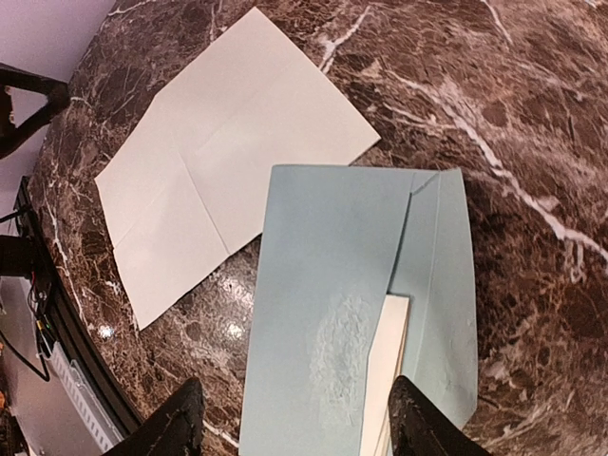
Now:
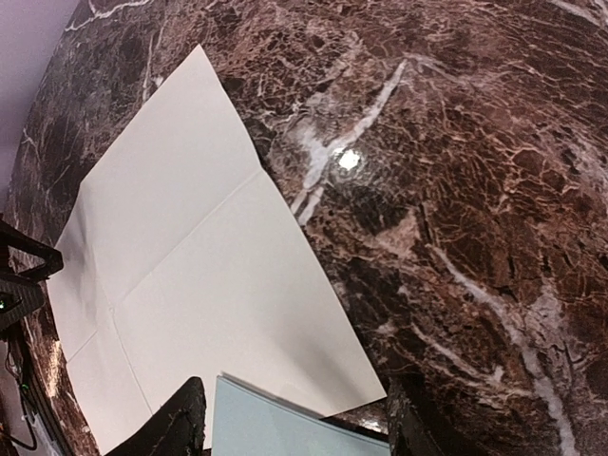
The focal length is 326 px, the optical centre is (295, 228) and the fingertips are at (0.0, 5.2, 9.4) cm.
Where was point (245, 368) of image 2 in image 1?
[292, 153]
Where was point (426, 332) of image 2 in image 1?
[391, 105]
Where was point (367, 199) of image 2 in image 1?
[355, 58]
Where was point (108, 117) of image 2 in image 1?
[177, 55]
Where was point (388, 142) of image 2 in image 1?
[363, 36]
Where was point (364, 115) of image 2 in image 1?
[351, 28]
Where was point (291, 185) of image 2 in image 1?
[316, 60]
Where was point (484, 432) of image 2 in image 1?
[436, 151]
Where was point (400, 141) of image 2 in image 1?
[368, 35]
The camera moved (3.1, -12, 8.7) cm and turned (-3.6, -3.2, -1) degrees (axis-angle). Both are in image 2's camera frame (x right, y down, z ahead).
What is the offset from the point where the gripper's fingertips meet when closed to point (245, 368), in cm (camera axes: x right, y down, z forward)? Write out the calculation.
Same point in image 1: (292, 153)
Lens distortion: small
Without the rotation = (292, 153) rotated by (3.6, 3.2, 1) degrees = (312, 131)
Disparity in y = 131 − 368 = -237 px
Pixels from centre = 131 − 228 = -97 px
Depth = (focal length × move down − pixels from centre × move ahead) / disparity = (326 × (-12) − (-97) × 8.7) / (-237) = (-3912 − (-843.9)) / (-237) = -3068.1 / (-237) = 12.9 cm
Right of the camera ≈ -2.1 cm
Down from the camera ≈ 6.0 cm
Offset = (right, down, depth) − fingertips = (-2.1, 6.0, 12.9) − (0.0, 5.2, 9.4) = (-2.1, 0.8, 3.5) cm
Between the fingers? no
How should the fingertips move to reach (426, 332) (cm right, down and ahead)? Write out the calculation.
Same point in image 1: (391, 105)
Lens distortion: too large to triangulate
Estimated depth ≈ 9.2 cm
Right of the camera ≈ 4.1 cm
Down from the camera ≈ 3.2 cm
Offset = (right, down, depth) − fingertips = (4.1, 3.2, 9.2) − (0.0, 5.2, 9.4) = (4.1, -2.0, -0.2) cm
Between the fingers? maybe
